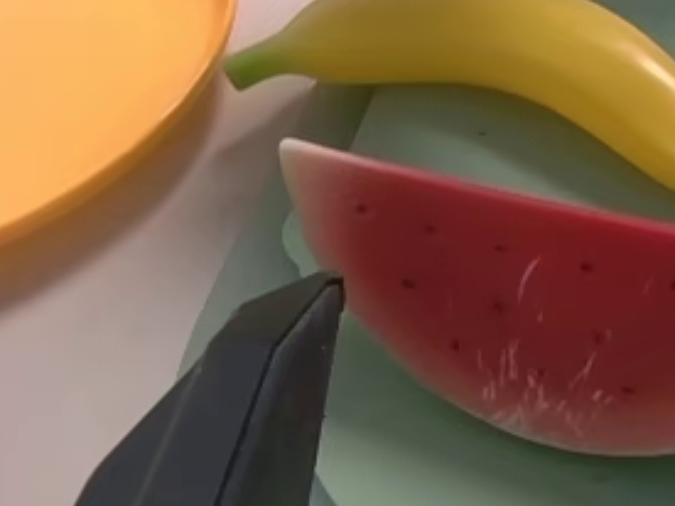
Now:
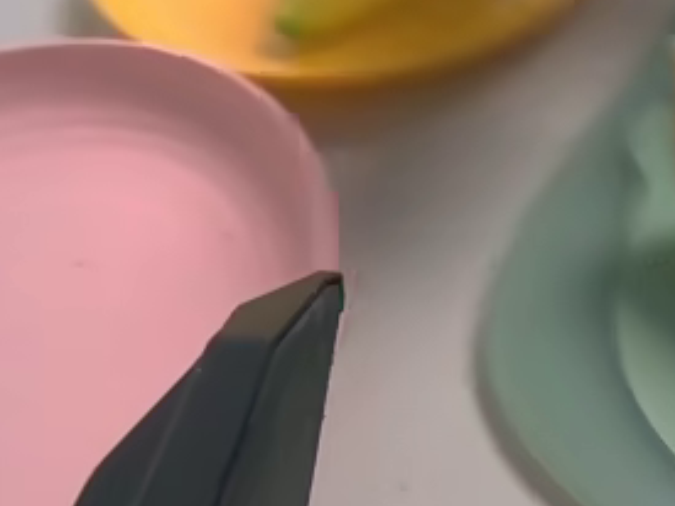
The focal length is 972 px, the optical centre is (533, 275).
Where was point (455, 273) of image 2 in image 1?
[125, 427]
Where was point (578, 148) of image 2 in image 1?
[233, 259]
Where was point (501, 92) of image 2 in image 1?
[143, 220]
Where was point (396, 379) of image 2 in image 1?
out of view
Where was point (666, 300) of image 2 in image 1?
[351, 393]
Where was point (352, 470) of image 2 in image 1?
out of view
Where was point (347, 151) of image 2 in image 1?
out of view
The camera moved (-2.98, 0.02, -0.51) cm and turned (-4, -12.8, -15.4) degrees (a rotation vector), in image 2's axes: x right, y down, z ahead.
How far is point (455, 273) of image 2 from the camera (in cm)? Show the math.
Match in image 1: (125, 427)
Lens distortion: small
Corrected for the turn = (125, 427) rotated by (4, 12.8, 15.4) degrees = (347, 273)
Disparity in x = 347 - 455 = -108 px
Pixels from centre = 347 - 533 = -186 px
Depth = (focal length × move right - pixels from centre × move ahead) / disparity = (972 × (-2.98) - (-186) × (-0.51)) / (-108) = (-2896.56 - 94.86) / (-108) = -2991.42 / (-108) = 27.7 cm
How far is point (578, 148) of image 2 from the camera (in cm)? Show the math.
Match in image 1: (233, 259)
Lens distortion: small
Corrected for the turn = (233, 259) rotated by (4, 12.8, 15.4) degrees = (479, 145)
Disparity in x = 479 - 578 = -99 px
Pixels from centre = 479 - 533 = -54 px
Depth = (focal length × move right - pixels from centre × move ahead) / disparity = (972 × (-2.98) - (-54) × (-0.51)) / (-99) = (-2896.56 - 27.54) / (-99) = -2924.1 / (-99) = 29.5 cm
